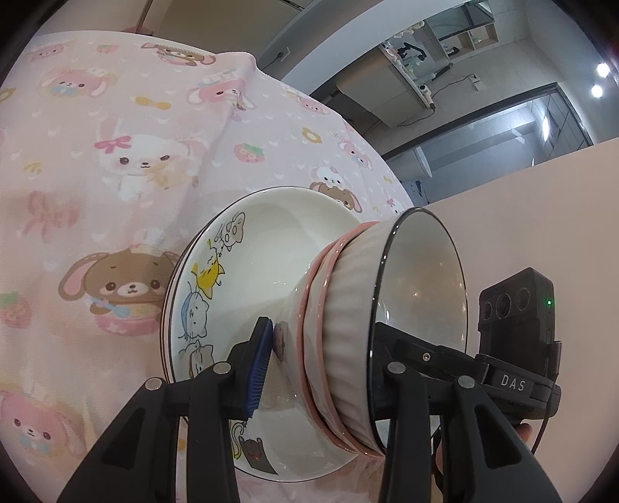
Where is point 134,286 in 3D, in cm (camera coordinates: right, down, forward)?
(-10.0, 1.5, 10.9)

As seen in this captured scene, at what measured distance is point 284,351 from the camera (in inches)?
3.97

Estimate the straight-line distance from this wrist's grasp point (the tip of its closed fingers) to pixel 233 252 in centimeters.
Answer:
5.9

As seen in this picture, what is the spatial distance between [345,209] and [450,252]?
9.2 cm

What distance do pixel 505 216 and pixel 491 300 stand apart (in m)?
0.480

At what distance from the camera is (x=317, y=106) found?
317 mm

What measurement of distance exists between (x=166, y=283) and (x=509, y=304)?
0.250 meters

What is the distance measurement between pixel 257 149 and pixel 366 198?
0.594 feet

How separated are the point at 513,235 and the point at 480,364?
0.586m

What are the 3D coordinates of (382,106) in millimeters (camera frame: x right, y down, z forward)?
(532, -1125, 1402)

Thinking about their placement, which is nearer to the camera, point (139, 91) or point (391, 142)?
point (139, 91)

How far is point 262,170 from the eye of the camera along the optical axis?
207mm

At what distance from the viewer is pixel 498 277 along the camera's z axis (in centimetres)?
48.8

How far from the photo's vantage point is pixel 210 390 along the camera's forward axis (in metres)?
0.063

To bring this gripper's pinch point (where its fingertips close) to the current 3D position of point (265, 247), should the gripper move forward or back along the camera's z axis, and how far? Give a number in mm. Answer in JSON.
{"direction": "forward", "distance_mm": 25}

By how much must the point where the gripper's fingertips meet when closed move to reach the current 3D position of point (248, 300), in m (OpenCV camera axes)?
(-0.037, -0.011, 0.011)

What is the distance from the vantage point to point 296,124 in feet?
0.865

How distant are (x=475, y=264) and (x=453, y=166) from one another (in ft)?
9.972

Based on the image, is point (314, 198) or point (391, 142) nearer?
point (314, 198)

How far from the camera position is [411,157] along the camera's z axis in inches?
82.31

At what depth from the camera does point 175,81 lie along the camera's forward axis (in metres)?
0.155

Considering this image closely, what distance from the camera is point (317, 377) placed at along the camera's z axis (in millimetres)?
76

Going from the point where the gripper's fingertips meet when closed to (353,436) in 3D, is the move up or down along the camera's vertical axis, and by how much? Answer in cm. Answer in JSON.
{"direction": "down", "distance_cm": 2.9}

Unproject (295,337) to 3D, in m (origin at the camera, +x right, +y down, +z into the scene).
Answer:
(-0.005, 0.030, 0.089)

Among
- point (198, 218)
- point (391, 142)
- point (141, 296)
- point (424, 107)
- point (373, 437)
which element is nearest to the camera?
point (373, 437)

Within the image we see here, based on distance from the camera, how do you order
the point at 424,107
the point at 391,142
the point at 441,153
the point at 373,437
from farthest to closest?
the point at 441,153 > the point at 391,142 > the point at 424,107 > the point at 373,437

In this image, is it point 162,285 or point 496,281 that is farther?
point 496,281
